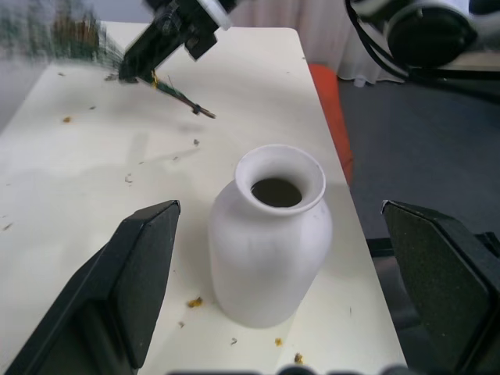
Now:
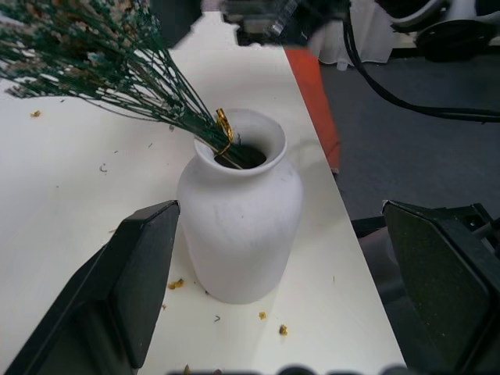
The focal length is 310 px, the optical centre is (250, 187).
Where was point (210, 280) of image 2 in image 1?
[231, 304]
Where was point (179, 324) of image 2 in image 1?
[196, 343]
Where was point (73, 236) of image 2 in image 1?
[97, 245]
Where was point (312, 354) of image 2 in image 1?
out of view
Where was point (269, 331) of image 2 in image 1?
[284, 358]
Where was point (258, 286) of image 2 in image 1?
[278, 314]
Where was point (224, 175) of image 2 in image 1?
[262, 212]
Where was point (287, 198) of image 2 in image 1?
[318, 235]
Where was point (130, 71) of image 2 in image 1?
moved
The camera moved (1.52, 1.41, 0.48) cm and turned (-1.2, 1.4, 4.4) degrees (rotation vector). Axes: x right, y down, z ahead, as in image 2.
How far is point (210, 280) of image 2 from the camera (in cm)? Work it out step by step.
In image 1: (231, 304)
Lens distortion: small
With the camera's turn undone = (231, 304) rotated by (1.2, -1.4, -4.4) degrees = (232, 298)
Shift in x = 232 − 210 = 22 px
Pixels from centre = 232 − 250 = -18 px
Depth = (focal length × move right − pixels from centre × move ahead) ÷ shift = (310 × 1.52 − (-18) × 0.48) ÷ 22 = (471.2 − (-8.64)) ÷ 22 = 479.84 ÷ 22 = 21.8 cm
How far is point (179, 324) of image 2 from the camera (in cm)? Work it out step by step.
In image 1: (196, 343)
Lens distortion: small
With the camera's turn undone = (196, 343) rotated by (1.2, -1.4, -4.4) degrees = (201, 339)
Shift in x = 201 − 179 = 22 px
Pixels from centre = 201 − 250 = -49 px
Depth = (focal length × move right − pixels from centre × move ahead) ÷ shift = (310 × 1.52 − (-49) × 0.48) ÷ 22 = (471.2 − (-23.52)) ÷ 22 = 494.72 ÷ 22 = 22.5 cm
